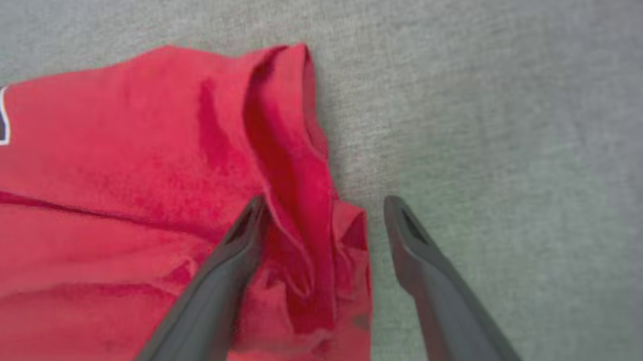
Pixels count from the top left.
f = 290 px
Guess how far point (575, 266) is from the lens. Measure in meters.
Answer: About 0.096 meters
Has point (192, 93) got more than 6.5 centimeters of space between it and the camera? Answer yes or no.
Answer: Yes
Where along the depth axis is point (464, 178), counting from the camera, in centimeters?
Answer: About 10.2 centimeters
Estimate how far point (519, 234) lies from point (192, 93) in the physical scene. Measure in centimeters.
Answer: About 12.5 centimeters
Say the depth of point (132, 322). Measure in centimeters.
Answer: About 12.3 centimeters
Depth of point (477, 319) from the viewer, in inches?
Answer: About 2.4 inches
